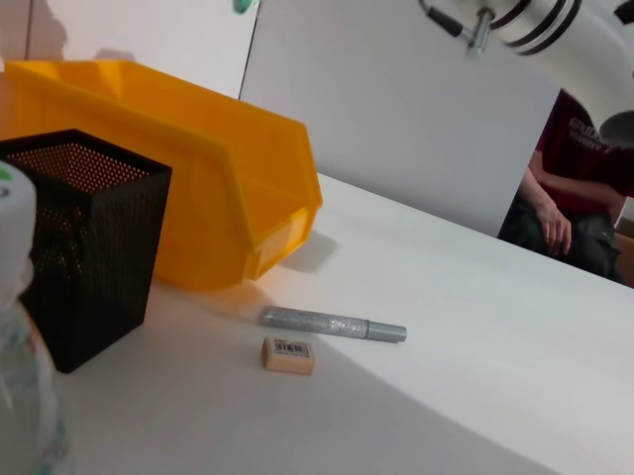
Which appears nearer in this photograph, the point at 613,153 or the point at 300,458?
the point at 300,458

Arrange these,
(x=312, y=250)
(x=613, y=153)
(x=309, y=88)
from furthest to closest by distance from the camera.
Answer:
(x=613, y=153), (x=309, y=88), (x=312, y=250)

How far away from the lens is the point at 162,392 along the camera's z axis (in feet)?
1.12

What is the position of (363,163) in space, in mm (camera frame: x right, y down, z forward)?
(74, -108, 846)

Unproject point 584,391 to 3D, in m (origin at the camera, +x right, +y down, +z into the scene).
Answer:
(0.215, 0.119, 0.477)

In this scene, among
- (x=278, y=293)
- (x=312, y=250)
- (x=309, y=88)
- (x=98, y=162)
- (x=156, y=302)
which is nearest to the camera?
(x=98, y=162)

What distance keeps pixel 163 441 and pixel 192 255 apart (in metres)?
0.15

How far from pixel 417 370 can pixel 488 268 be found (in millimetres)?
273

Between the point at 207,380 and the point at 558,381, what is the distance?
0.28 m

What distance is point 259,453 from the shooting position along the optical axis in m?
0.32

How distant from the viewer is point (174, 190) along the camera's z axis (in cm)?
42.0

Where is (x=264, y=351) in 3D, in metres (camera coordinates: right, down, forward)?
(-0.029, 0.073, 0.394)

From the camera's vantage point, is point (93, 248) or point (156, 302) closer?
point (93, 248)

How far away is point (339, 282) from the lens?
1.759ft

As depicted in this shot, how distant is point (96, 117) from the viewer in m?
0.42

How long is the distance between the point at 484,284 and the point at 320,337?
0.835 ft

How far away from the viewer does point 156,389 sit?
343 millimetres

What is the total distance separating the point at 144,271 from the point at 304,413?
0.13 metres

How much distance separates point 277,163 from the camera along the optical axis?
1.719ft

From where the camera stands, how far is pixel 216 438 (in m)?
0.32

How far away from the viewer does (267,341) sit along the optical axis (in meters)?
0.40

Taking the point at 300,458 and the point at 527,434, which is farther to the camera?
the point at 527,434

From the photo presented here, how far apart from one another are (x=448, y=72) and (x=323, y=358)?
49.4 cm
